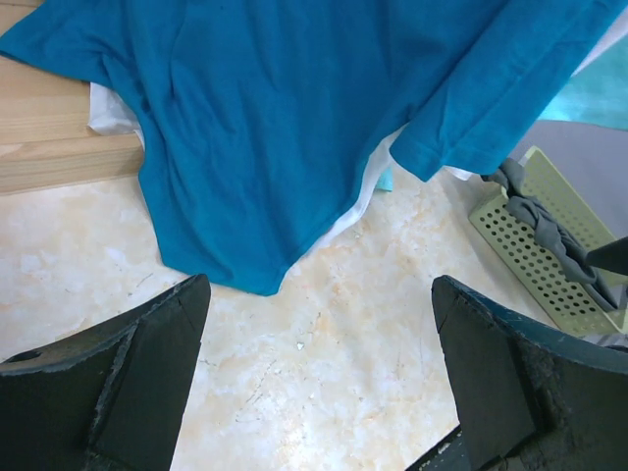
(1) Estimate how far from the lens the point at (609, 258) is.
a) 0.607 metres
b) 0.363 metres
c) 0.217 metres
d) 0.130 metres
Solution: b
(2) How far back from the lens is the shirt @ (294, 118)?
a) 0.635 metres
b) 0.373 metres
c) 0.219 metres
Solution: b
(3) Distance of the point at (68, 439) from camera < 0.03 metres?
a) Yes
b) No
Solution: b
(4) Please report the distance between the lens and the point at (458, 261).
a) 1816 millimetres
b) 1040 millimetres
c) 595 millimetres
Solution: c
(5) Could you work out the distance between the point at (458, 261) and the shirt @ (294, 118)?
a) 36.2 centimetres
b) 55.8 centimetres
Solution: a
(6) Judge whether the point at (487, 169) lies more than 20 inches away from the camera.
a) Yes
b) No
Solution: b
